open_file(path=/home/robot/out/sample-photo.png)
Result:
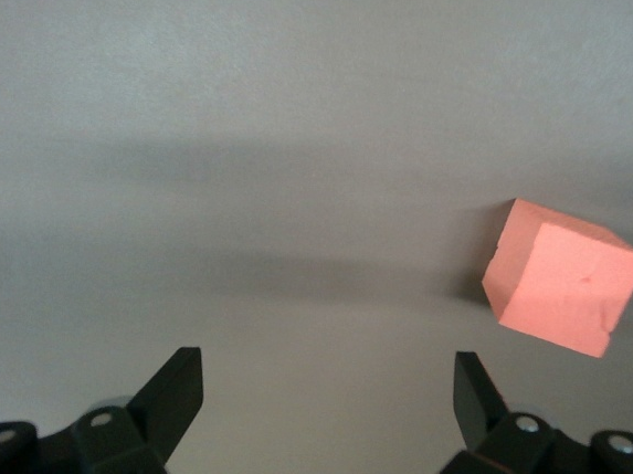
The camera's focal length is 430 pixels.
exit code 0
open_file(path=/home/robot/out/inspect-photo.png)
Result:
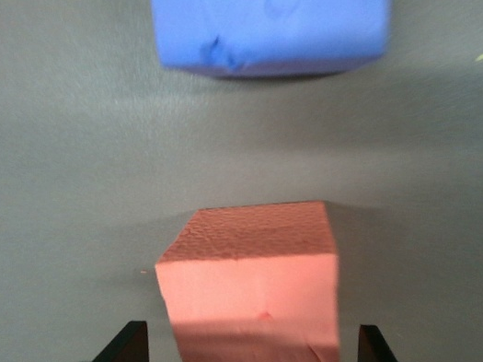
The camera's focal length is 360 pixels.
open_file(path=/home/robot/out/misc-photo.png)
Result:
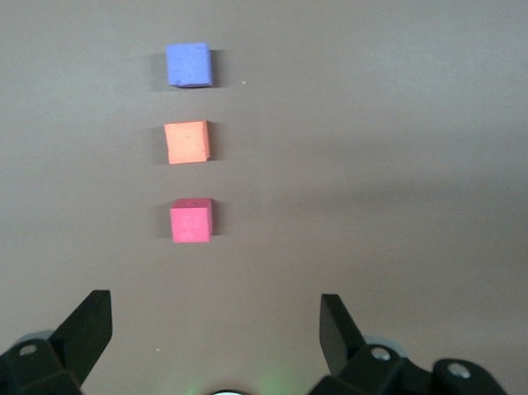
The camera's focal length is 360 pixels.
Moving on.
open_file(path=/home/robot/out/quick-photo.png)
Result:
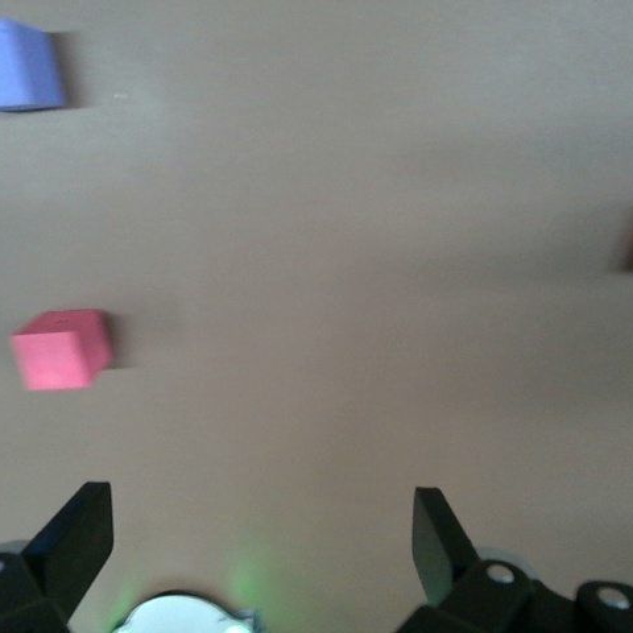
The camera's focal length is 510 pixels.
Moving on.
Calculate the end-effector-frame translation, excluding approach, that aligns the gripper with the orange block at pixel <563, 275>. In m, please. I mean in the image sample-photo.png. The move is 0.120 m right and 0.024 m up.
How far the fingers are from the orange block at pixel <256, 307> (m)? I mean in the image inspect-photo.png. 0.054 m.
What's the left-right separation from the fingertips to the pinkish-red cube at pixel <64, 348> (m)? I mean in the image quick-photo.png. 0.207 m left.
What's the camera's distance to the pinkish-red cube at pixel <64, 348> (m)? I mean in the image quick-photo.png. Close to 0.476 m.
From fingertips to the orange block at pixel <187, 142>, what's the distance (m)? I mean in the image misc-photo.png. Close to 0.413 m.
